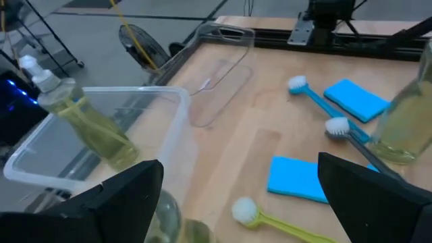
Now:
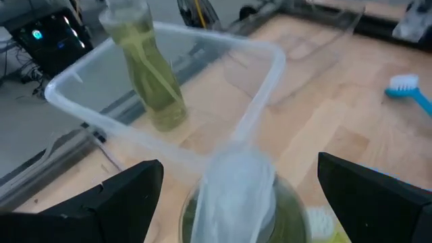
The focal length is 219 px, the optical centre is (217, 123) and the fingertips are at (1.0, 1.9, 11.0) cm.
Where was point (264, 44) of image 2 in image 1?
[173, 88]
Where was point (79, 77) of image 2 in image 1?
[33, 149]
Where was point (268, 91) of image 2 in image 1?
[179, 123]
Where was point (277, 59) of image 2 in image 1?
[183, 97]
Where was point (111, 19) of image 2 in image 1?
[46, 100]
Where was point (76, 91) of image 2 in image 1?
[32, 161]
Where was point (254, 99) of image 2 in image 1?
[169, 131]
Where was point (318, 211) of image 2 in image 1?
[247, 200]
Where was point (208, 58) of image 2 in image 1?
[140, 106]
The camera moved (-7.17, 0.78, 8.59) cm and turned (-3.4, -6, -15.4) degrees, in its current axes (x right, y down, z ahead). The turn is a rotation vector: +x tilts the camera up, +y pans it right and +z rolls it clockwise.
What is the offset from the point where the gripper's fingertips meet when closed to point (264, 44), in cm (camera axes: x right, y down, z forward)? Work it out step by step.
Same point in image 1: (173, 88)
Lens distortion: small
Without the rotation = (173, 88) rotated by (3.4, 6, 15.4) degrees = (208, 68)
Shift in x = 208 - 264 = -56 px
Pixels from centre = 208 - 217 = -9 px
Depth = (focal length * move right - pixels from centre * move ahead) / shift = (219 * (-7.17) - (-9) * 8.59) / (-56) = (-1570.23 - (-77.31)) / (-56) = -1492.92 / (-56) = 26.7 cm
Right of the camera = (x - centre x) * depth / focal length = (264 - 217) * 26.7 / 219 = 5.7 cm
Down from the camera = (y - centre y) * depth / focal length = (44 - 123) * 26.7 / 219 = -9.6 cm
Offset = (right, down, depth) - fingertips = (5.7, -9.6, 26.7) - (1.0, 1.9, 11.0) = (4.7, -11.5, 15.7) cm
Between the fingers? no
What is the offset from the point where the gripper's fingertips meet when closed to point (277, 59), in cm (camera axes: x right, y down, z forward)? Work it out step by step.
Same point in image 1: (183, 97)
Lens distortion: small
Without the rotation = (183, 97) rotated by (3.4, 6, 15.4) degrees = (216, 79)
Shift in x = 216 - 277 = -61 px
Pixels from centre = 216 - 217 = -1 px
Depth = (focal length * move right - pixels from centre * move ahead) / shift = (219 * (-7.17) - (-1) * 8.59) / (-61) = (-1570.23 - (-8.59)) / (-61) = -1561.64 / (-61) = 25.6 cm
Right of the camera = (x - centre x) * depth / focal length = (277 - 217) * 25.6 / 219 = 7.0 cm
Down from the camera = (y - centre y) * depth / focal length = (59 - 123) * 25.6 / 219 = -7.5 cm
Offset = (right, down, depth) - fingertips = (7.0, -7.5, 25.6) - (1.0, 1.9, 11.0) = (6.0, -9.4, 14.6) cm
Between the fingers? no
